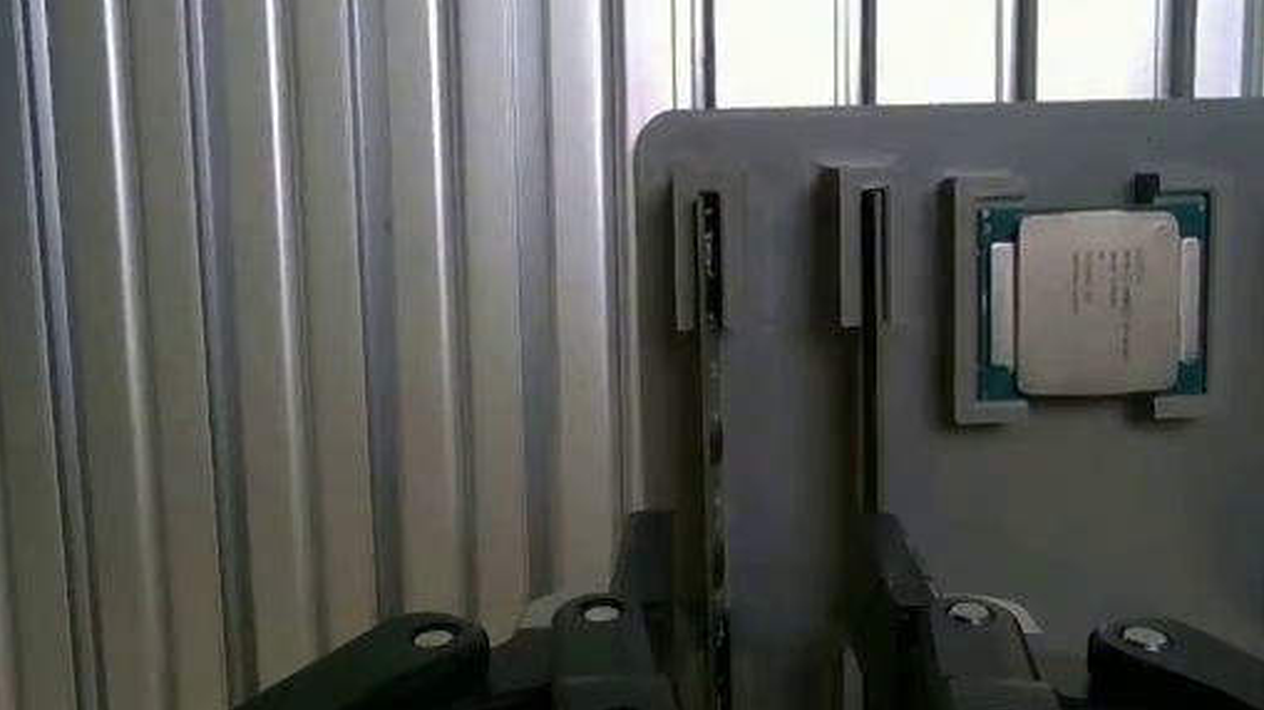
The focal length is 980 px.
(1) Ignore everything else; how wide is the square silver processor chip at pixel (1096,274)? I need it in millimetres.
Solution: 37
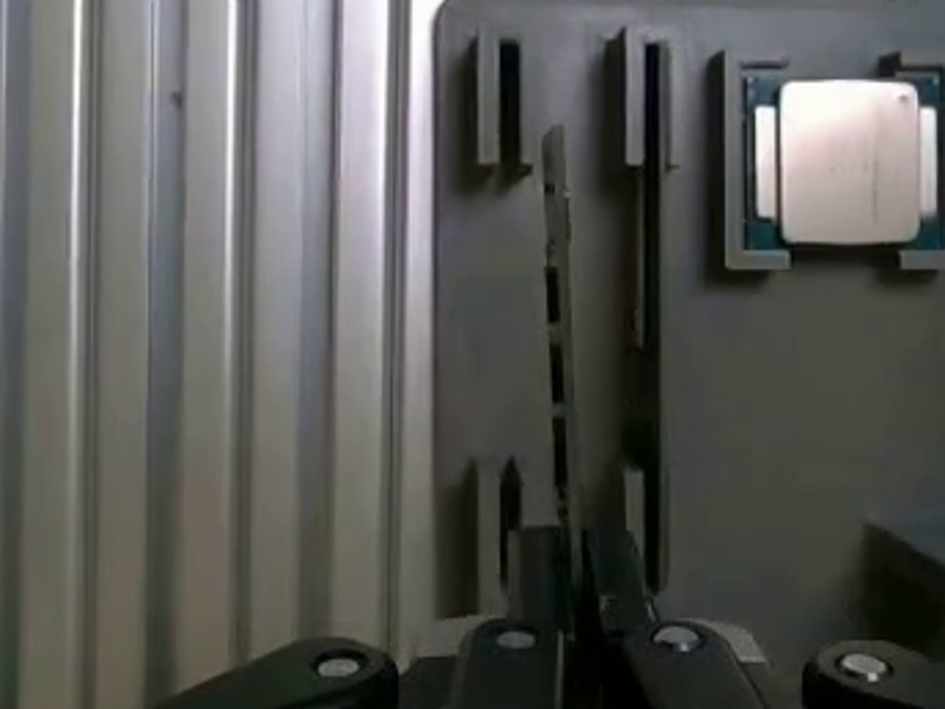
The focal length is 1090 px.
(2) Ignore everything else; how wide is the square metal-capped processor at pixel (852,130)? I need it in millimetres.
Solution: 38
